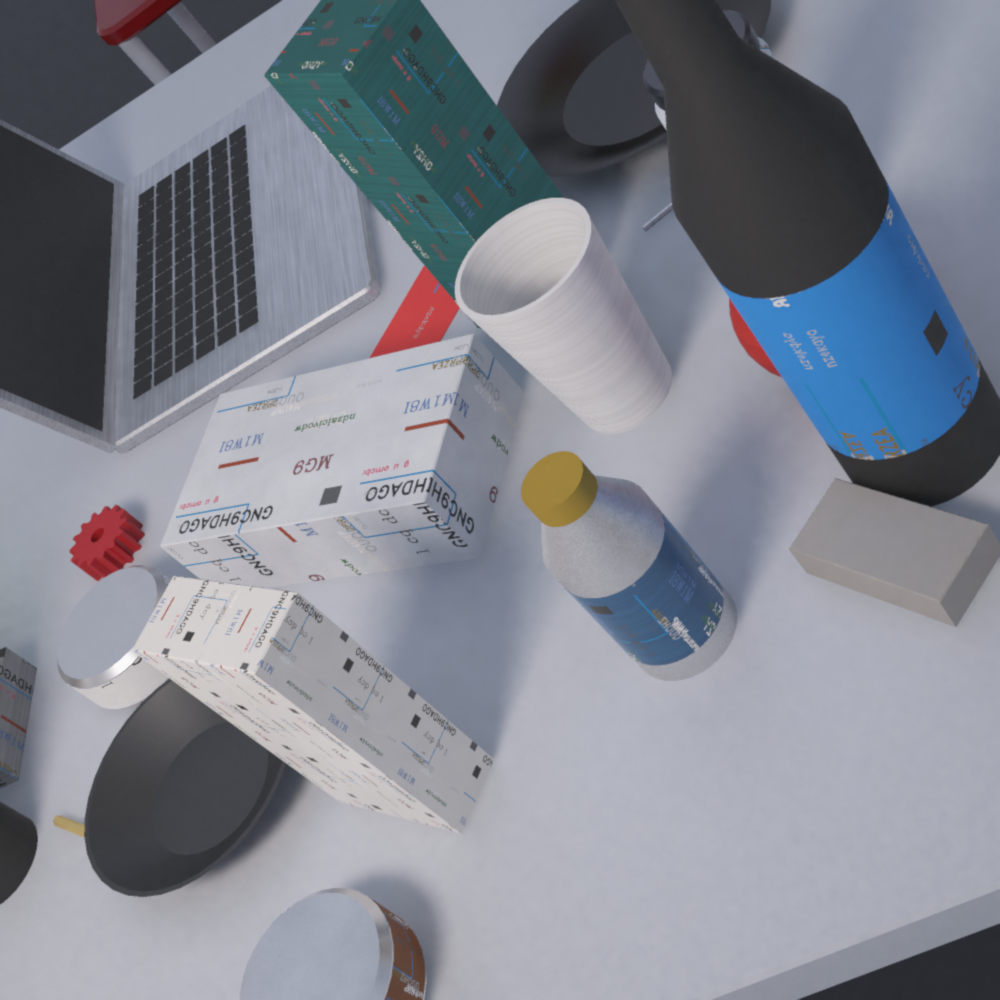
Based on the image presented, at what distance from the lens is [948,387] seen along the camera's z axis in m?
0.651

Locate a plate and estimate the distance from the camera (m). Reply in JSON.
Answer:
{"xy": [174, 794], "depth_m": 0.851}

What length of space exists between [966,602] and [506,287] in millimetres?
297

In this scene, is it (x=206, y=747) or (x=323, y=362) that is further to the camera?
(x=323, y=362)

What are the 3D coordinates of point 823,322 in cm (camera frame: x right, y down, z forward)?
(12.7, -7.0, 60.9)

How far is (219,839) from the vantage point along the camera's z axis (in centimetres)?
81.2

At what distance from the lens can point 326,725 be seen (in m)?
0.661

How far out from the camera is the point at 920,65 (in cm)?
87.1

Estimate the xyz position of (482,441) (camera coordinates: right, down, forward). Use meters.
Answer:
(-0.010, -0.032, 0.850)

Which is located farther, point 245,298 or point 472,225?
point 245,298

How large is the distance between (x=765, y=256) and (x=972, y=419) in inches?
5.73

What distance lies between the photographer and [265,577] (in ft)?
2.973

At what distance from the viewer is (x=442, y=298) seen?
0.990 meters

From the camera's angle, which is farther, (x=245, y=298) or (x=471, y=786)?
(x=245, y=298)

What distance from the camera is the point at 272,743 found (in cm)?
73.0

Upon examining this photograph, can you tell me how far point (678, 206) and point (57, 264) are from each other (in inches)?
28.08

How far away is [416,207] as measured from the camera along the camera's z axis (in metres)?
0.852

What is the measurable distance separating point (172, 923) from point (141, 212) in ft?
2.174

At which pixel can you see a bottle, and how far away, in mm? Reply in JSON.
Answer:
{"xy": [629, 568], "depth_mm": 656}
